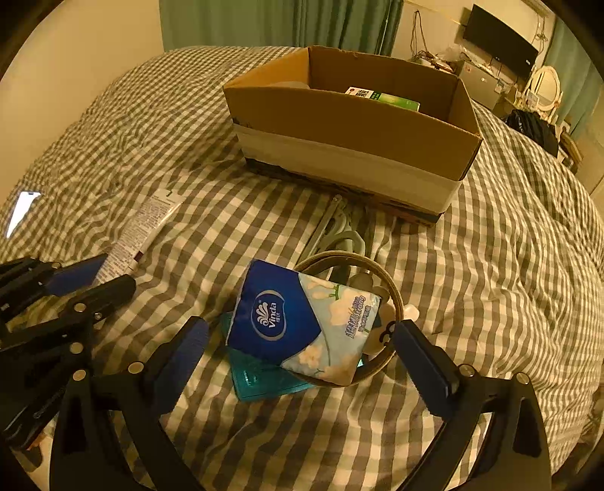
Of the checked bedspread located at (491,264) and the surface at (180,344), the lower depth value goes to the surface at (180,344).
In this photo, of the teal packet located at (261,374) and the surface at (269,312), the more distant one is the teal packet located at (261,374).
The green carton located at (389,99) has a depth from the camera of 7.3 inches.
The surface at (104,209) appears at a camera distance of 8.5 inches.
